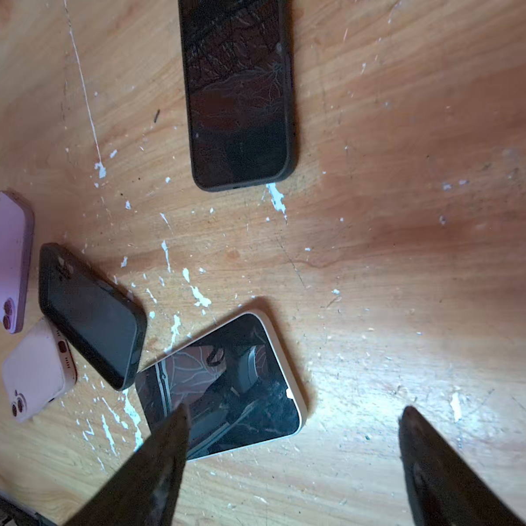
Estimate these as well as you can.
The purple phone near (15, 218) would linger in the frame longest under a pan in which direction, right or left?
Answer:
left
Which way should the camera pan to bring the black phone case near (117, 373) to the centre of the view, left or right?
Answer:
left
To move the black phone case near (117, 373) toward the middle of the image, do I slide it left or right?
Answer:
right
